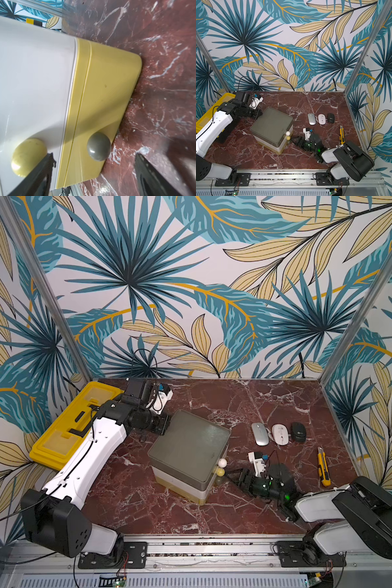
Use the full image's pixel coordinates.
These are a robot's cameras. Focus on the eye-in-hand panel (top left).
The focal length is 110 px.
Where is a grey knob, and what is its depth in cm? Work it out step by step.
Pixel: (99, 146)
Endpoints: (87, 142), (110, 151)
Size in pixels = sqrt((110 - 87)^2 + (151 - 142)^2) = 25 px
Physical size ≈ 2.8 cm
Depth = focal length * physical size / size in pixels = 110 * 2.8 / 25 = 12.3 cm
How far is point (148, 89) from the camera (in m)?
0.11
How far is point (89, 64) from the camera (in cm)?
9.4
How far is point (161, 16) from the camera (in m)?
0.10
